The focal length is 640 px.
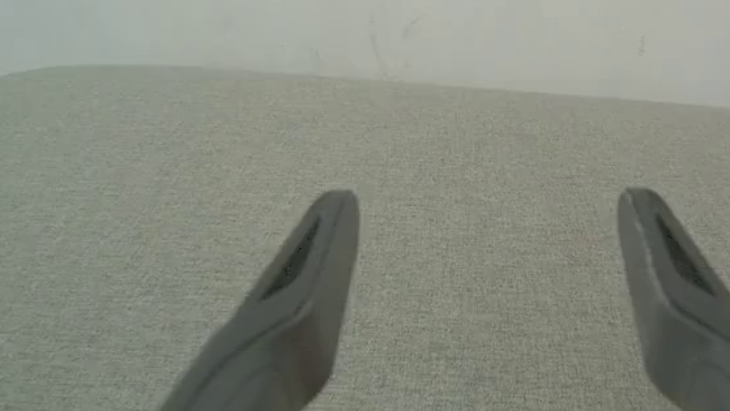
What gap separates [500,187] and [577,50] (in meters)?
0.326

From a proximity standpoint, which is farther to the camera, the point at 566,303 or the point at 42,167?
the point at 42,167

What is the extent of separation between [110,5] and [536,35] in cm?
41.1

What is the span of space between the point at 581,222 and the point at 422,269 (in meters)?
0.084

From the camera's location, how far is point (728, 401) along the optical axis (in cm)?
6.3

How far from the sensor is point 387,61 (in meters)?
0.645

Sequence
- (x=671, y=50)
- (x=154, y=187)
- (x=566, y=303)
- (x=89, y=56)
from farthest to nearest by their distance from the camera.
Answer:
(x=89, y=56)
(x=671, y=50)
(x=154, y=187)
(x=566, y=303)

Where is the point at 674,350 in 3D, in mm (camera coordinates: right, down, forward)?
(37, 18, 74)

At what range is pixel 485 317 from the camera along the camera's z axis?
257mm

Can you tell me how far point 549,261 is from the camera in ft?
0.921

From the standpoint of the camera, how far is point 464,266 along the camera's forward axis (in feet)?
0.926

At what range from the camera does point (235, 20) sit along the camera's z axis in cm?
65.1

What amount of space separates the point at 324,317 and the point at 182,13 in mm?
628

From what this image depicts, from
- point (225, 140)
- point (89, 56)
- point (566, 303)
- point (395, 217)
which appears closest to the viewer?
point (566, 303)

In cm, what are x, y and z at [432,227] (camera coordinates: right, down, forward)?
(3.2, 1.0, 30.6)

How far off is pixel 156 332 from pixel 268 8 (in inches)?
17.23

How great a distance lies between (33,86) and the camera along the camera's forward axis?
0.498 metres

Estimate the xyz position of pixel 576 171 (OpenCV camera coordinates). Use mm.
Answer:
(118, -19, 346)

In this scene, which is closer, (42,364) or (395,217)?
(42,364)

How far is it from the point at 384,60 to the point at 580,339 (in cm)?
45.1

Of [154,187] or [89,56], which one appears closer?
[154,187]

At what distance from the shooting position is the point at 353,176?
0.351m

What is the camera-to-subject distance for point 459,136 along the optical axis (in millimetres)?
390
